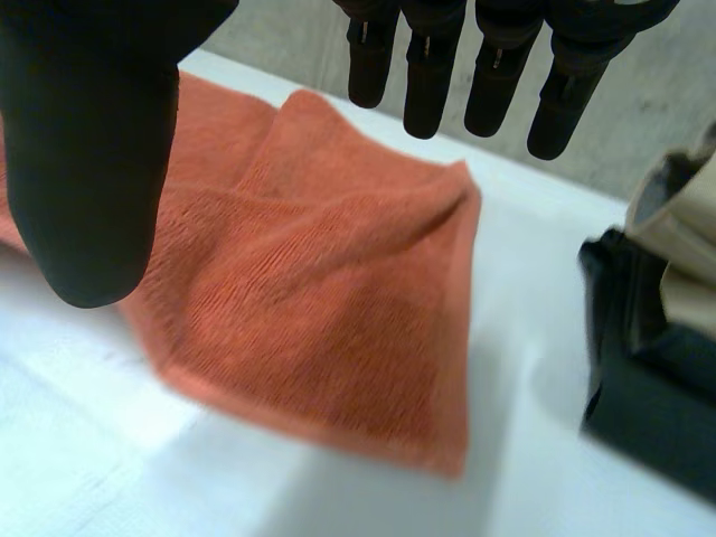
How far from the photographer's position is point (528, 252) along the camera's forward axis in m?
0.332

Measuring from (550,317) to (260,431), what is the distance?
18.8 centimetres

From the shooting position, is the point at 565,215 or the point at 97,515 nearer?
the point at 97,515

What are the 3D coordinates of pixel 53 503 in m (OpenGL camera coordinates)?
(-0.090, -0.071, -0.130)

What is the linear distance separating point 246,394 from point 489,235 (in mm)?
232

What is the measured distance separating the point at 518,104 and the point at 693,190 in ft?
1.285

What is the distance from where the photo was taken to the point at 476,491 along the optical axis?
164 millimetres

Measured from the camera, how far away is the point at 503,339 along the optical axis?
240 mm

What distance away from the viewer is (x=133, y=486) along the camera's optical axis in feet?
0.457

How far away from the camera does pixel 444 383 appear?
204 mm

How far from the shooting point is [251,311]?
0.693 ft

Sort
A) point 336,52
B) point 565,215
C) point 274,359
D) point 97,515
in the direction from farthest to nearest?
point 336,52 > point 565,215 > point 274,359 > point 97,515

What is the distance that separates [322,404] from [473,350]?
0.294 ft

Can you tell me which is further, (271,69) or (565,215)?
(271,69)

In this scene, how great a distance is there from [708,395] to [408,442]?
137mm

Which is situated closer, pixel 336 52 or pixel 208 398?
pixel 208 398

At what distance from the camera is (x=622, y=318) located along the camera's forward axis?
247 mm

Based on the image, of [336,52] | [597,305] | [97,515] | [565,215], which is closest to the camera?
[97,515]

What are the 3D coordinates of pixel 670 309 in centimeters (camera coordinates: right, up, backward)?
(14.8, -2.1, -20.4)

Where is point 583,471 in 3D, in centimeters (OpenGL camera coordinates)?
(9.5, -8.6, -18.1)

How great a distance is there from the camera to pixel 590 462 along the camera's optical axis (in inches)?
7.28

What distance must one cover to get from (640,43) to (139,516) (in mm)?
581

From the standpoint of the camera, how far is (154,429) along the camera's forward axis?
156 millimetres
